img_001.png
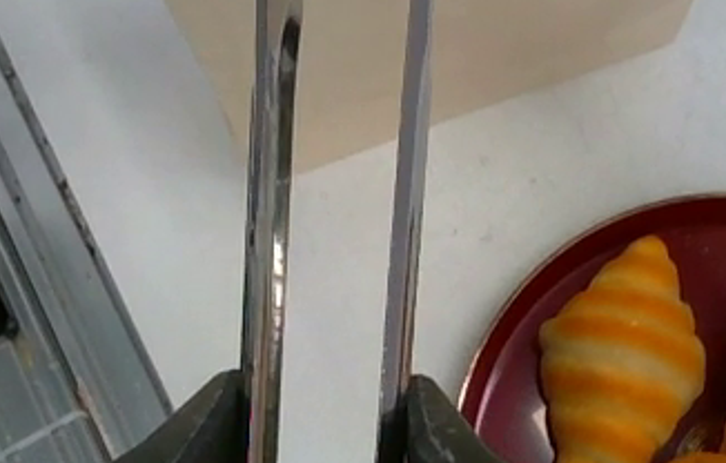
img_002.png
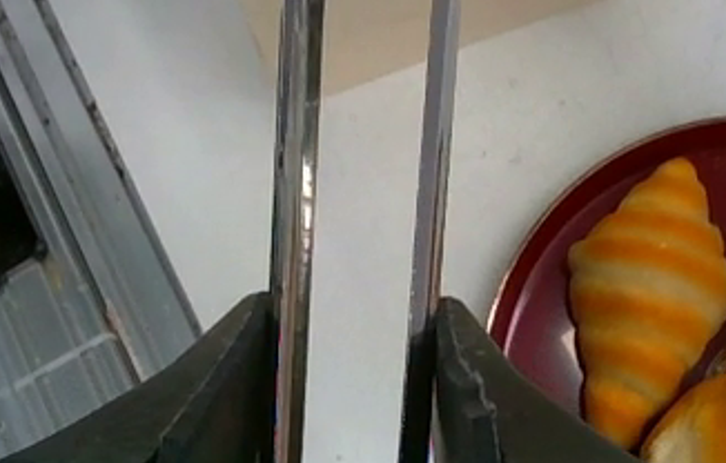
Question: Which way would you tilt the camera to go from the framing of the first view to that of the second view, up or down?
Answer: down

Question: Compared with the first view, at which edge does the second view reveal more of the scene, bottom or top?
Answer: bottom

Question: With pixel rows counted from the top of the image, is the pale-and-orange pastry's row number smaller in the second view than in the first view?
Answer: yes

